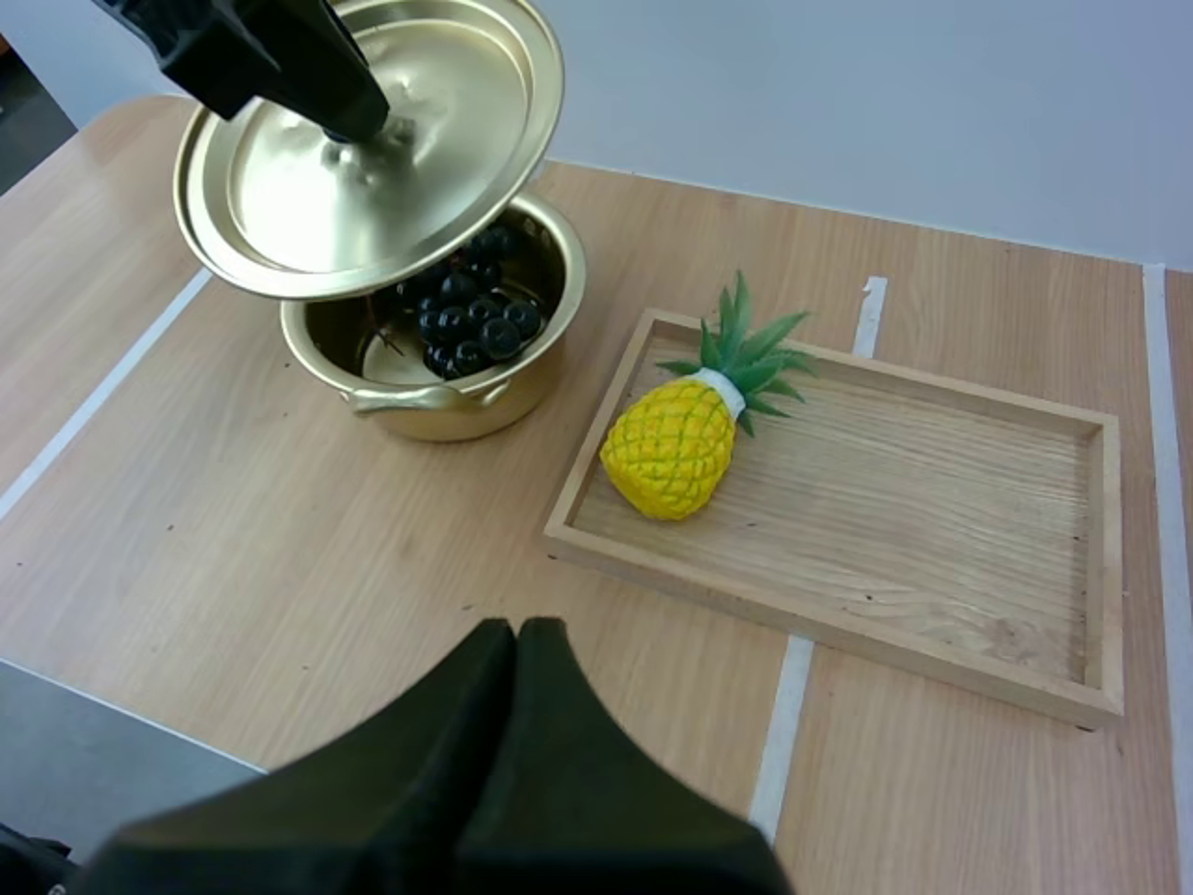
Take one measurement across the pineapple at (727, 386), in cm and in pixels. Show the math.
Physical span ~ 12.6 cm
Endpoints: (630, 501), (786, 317)
Span in the image = sqrt((786 - 630)**2 + (501 - 317)**2) = 241 px
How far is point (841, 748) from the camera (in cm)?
31.7
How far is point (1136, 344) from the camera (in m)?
0.425
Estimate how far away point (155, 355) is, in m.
0.471
